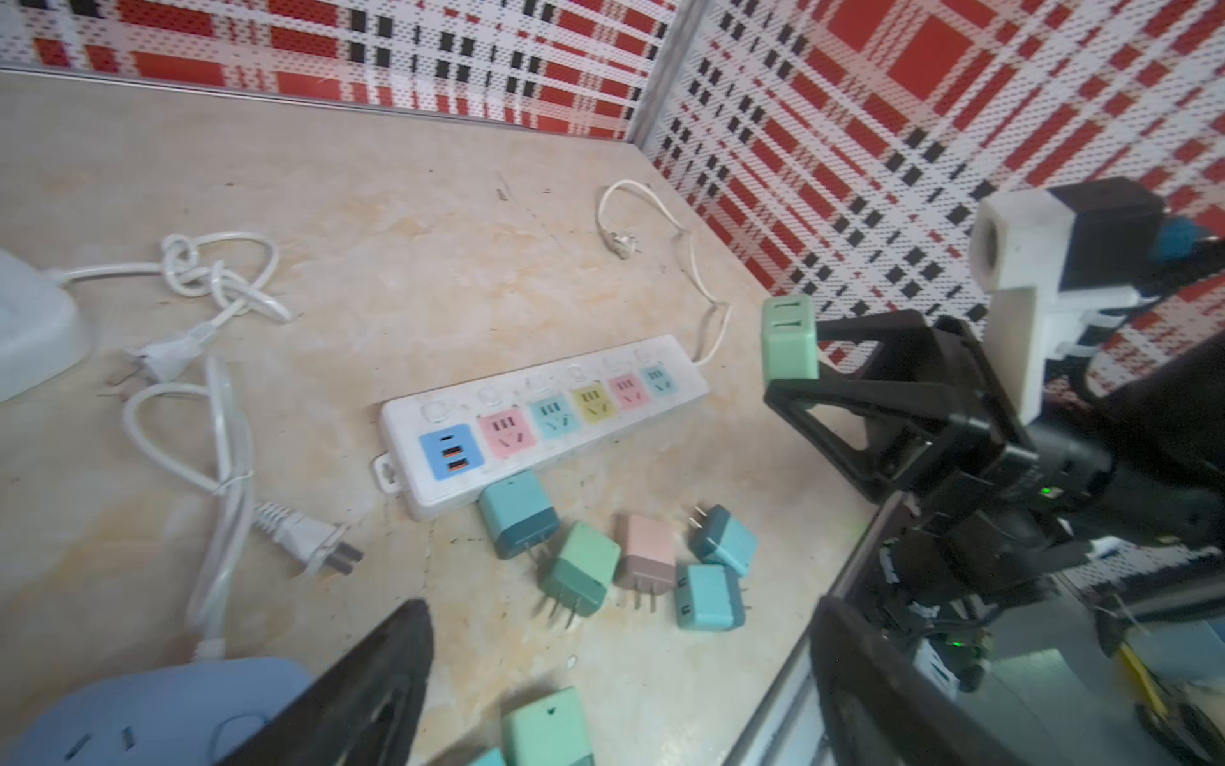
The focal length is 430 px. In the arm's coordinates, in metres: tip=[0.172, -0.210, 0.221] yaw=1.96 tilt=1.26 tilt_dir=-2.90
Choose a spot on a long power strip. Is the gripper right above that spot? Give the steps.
Long power strip: pixel (544, 419)
Going straight down, the gripper lands at: (454, 737)
Offset right in the image ≈ 0.017 m
Offset up in the image ≈ 0.186 m
Image right, in the arm's axes = (cos(yaw), sin(yaw)) = (cos(1.96), sin(1.96)) = (-0.379, 0.925)
Image up, in the arm's axes = (-sin(yaw), cos(yaw)) = (-0.925, -0.379)
Move = offset right × image right + offset up × image up = 0.017 × (-0.379, 0.925) + 0.186 × (-0.925, -0.379) = (-0.178, -0.055) m
New position = tip + move = (0.172, -0.210) + (-0.178, -0.055) = (-0.006, -0.265) m
Length of the move = √((-0.178)² + (-0.055)²) = 0.186 m
Lined up (within 0.02 m)? 0.186 ≥ 0.02, so no
